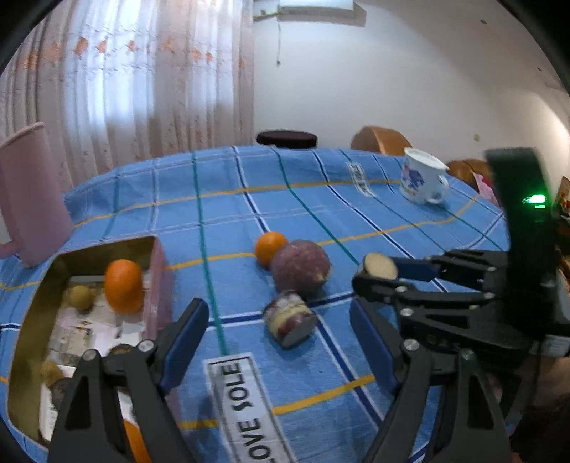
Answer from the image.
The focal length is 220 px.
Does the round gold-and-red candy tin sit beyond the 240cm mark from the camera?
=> Not in frame
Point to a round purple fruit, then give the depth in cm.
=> (300,267), 17cm
